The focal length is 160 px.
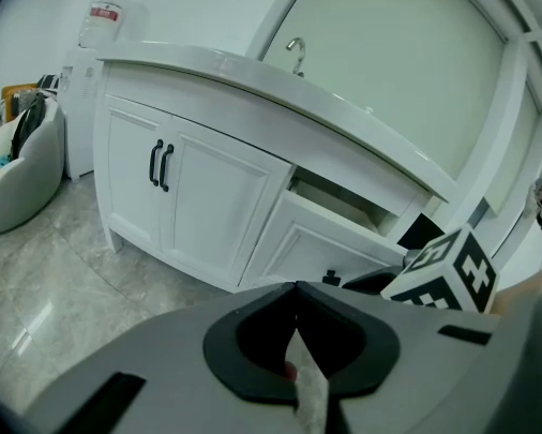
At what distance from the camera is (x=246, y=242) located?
430 mm

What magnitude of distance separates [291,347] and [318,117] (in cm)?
81.4

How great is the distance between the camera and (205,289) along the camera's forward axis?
2.178 ft

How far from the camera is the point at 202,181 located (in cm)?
36.3

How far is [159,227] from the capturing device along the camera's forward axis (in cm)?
47.0

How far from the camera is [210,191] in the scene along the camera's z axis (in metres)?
0.373

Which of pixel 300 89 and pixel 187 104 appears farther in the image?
pixel 187 104

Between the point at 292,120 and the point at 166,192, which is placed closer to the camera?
the point at 292,120

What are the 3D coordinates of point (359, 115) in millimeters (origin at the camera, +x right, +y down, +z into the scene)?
(140, -167, 208)

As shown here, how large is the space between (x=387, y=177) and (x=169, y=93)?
1.641 feet

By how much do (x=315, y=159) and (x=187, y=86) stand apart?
30.4cm

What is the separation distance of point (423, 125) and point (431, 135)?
0.292 feet

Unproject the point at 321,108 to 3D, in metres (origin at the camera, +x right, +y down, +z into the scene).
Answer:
(0.077, -0.173, 0.216)

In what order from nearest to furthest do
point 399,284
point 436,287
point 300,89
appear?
point 436,287, point 399,284, point 300,89

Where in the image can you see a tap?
(301, 51)

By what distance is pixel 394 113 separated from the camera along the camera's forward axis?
641mm

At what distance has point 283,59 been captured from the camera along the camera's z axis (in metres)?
0.625

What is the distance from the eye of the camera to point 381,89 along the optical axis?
0.597 meters
